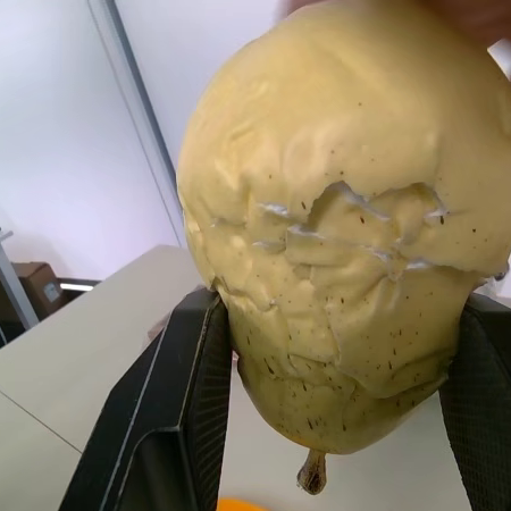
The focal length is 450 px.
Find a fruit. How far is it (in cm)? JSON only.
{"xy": [353, 226], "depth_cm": 6.5}
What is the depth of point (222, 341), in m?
0.078
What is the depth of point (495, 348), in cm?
6.7
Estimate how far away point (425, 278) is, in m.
0.069
